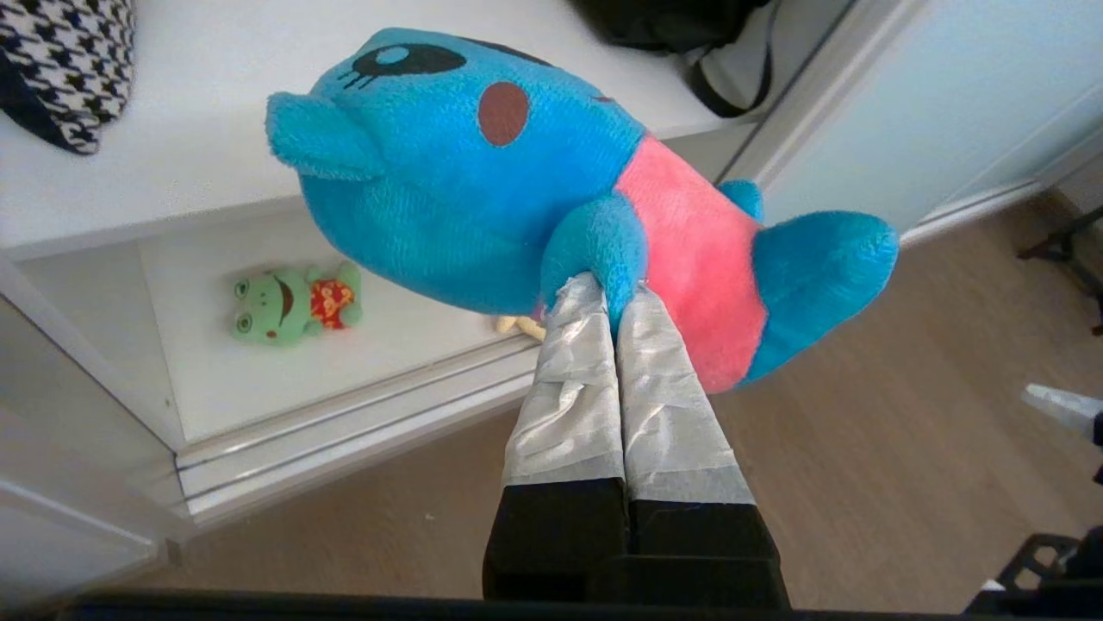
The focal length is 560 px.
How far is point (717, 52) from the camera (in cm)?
68.3
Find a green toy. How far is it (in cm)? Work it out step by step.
Location: (296, 303)
Opposite edges: (293, 270), (300, 337)
Size in the image = √((300 − 293)² + (337 − 270)²) = 67 px
Actual size ≈ 10.5 cm
Depth = focal length × actual size ÷ size in the image = 560 × 10.5 ÷ 67 = 87.8 cm
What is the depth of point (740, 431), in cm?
111.0
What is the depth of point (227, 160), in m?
0.46
